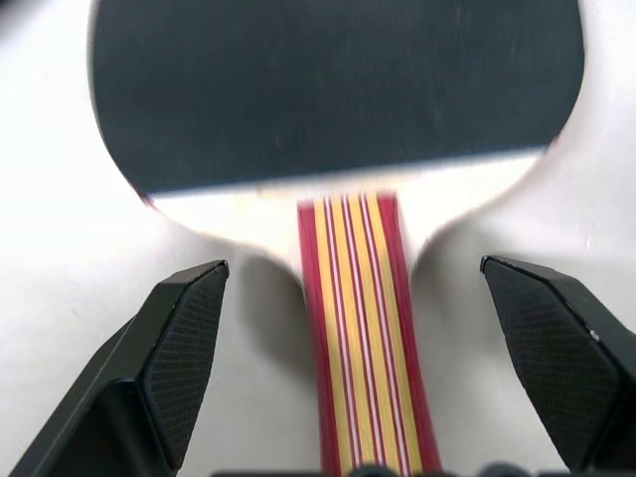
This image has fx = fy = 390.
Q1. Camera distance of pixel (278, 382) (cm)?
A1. Roughly 10.7 centimeters

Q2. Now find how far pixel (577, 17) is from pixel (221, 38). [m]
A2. Roughly 0.116 meters

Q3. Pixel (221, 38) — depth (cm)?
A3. Roughly 12.8 centimeters

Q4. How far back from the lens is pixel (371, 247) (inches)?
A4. Roughly 4.0 inches

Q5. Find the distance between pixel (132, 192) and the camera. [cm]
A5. Roughly 12.7 centimeters

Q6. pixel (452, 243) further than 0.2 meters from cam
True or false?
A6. False

